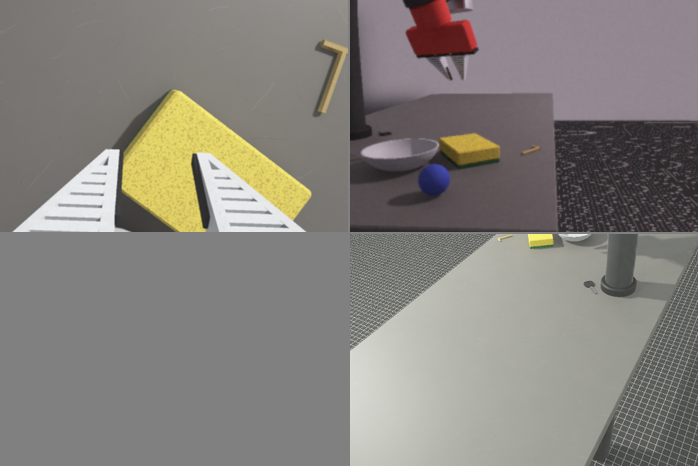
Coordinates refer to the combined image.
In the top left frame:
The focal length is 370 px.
Estimate how far the hex key sits to the left or right of the gripper tips.
A) right 13.2 centimetres
B) left 13.2 centimetres
A) right 13.2 centimetres
From the tips of the fingers, how far is it to the sponge?
A) 7.4 centimetres
B) 11.2 centimetres
C) 16.9 centimetres
B) 11.2 centimetres
Moving forward 30 centimetres along where it's aimed, does the hand stay short of the hex key?
A) Yes
B) No
B) No
